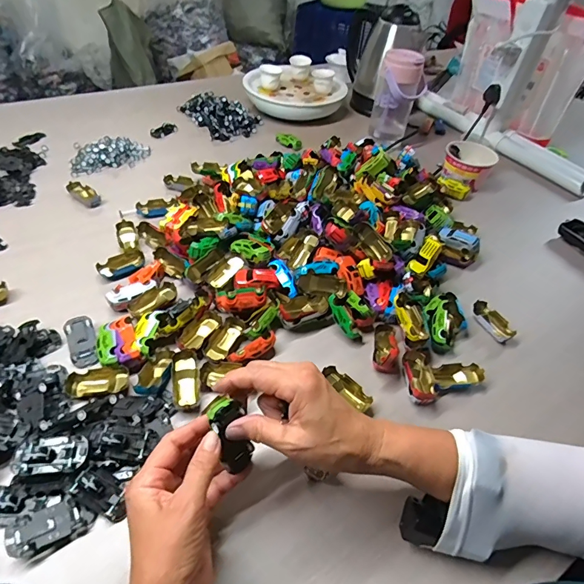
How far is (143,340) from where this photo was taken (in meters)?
0.463

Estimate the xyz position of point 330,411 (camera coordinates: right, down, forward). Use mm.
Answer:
(30, 93, 314)

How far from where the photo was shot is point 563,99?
2.591ft

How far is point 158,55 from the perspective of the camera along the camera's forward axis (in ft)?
6.988

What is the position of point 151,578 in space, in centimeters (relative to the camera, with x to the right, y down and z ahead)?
(-8.9, 18.2, 25.7)

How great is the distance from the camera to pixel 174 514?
276 millimetres

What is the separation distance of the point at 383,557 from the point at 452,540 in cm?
6.4

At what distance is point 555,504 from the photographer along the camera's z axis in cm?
32.8

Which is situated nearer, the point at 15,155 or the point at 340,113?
the point at 15,155

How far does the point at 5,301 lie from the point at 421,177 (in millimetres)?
674

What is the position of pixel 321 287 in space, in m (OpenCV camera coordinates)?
(0.041, -0.006, 0.548)

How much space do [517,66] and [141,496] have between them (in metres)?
0.908

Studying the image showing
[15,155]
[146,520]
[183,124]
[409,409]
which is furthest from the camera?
[183,124]

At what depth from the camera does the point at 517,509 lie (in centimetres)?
32.7

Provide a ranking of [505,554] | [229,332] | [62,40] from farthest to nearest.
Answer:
[62,40] > [229,332] > [505,554]

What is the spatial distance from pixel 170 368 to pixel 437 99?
0.923m

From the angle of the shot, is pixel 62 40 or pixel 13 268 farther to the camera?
pixel 62 40

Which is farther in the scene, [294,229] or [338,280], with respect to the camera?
[294,229]

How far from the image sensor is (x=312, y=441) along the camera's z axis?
1.010ft

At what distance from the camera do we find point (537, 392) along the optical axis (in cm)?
49.4

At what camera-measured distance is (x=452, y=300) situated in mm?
554

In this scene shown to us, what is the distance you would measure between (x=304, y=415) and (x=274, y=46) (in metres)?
2.348

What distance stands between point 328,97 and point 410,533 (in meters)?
0.928
